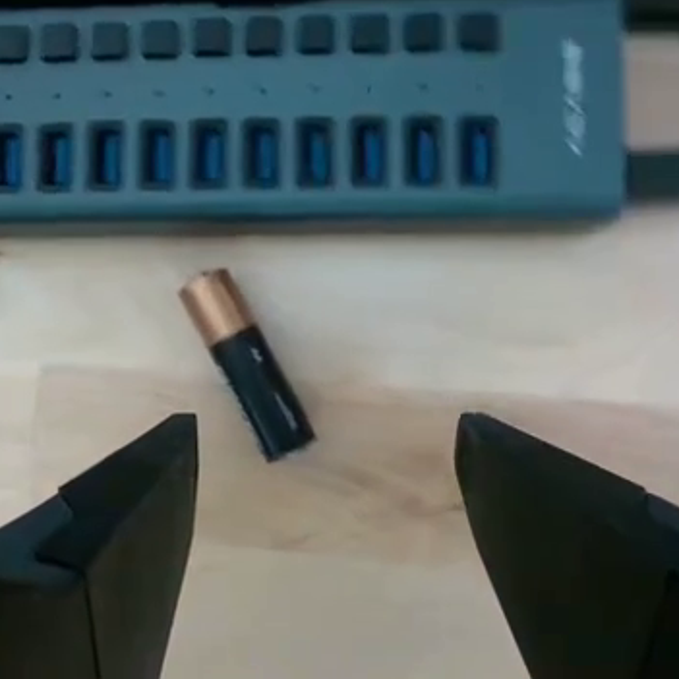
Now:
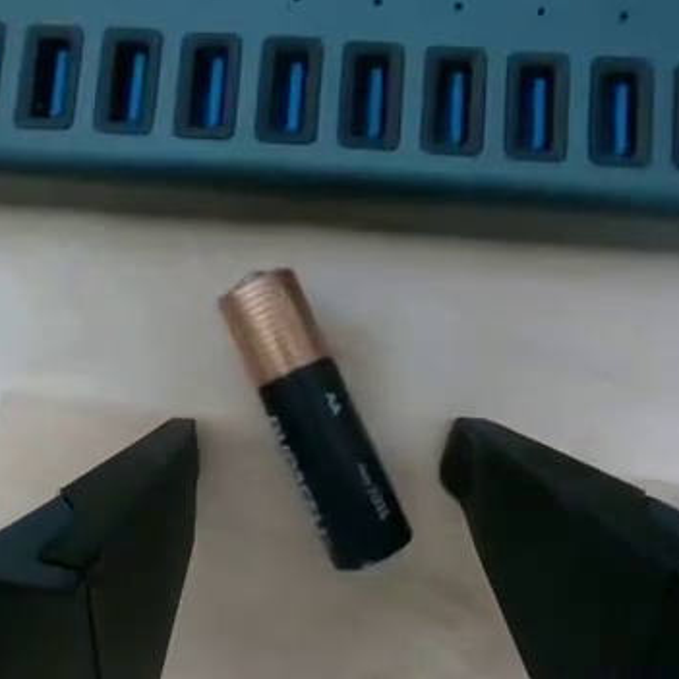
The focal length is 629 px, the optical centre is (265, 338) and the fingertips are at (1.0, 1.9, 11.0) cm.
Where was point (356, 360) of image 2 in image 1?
[277, 323]
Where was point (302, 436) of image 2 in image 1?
[238, 379]
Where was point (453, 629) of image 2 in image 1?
[353, 500]
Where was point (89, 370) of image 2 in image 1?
[101, 346]
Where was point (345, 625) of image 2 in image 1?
[272, 499]
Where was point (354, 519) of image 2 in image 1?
[275, 431]
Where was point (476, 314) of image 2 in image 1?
[356, 289]
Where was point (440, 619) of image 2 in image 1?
[342, 493]
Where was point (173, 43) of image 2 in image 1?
[132, 128]
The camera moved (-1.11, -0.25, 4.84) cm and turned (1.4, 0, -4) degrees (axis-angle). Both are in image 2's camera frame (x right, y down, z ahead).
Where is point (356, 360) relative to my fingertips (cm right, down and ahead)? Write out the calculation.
Match in image 1: (277, 323)
Lens distortion: small
Without the rotation = (277, 323) rotated by (-1.4, 0, 4) degrees = (277, 339)
Parallax in x = 277 - 356 = -79 px
Pixels from centre = 277 - 265 = 12 px
Depth = (focal length · move right - pixels from centre · move ahead) / parallax = (629 · (-1.11) - 12 · 4.84) / (-79) = (-698.19 - 58.08) / (-79) = -756.27 / (-79) = 9.6 cm
Right of the camera = (x - centre x) · depth / focal length = (356 - 265) · 9.6 / 629 = 1.4 cm
Down from the camera = (y - centre y) · depth / focal length = (360 - 338) · 9.6 / 629 = 0.3 cm
From the fingertips = (right, down, depth) - fingertips = (1.4, 0.3, 9.6) - (1.0, 1.9, 11.0) = (0.4, -1.6, -1.4) cm
Between the fingers? no
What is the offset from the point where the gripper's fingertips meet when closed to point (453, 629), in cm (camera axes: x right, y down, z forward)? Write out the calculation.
Match in image 1: (353, 500)
Lens distortion: small
Without the rotation = (353, 500) rotated by (-1.4, 0, 4) degrees = (341, 522)
Parallax in x = 341 - 453 = -112 px
Pixels from centre = 341 - 265 = 76 px
Depth = (focal length · move right - pixels from centre · move ahead) / parallax = (629 · (-1.11) - 76 · 4.84) / (-112) = (-698.19 - 367.84) / (-112) = -1066.03 / (-112) = 9.5 cm
Right of the camera = (x - centre x) · depth / focal length = (453 - 265) · 9.5 / 629 = 2.8 cm
Down from the camera = (y - centre y) · depth / focal length = (629 - 338) · 9.5 / 629 = 4.4 cm
From the fingertips = (right, down, depth) - fingertips = (2.8, 4.4, 9.5) - (1.0, 1.9, 11.0) = (1.8, 2.5, -1.5) cm
Between the fingers? no
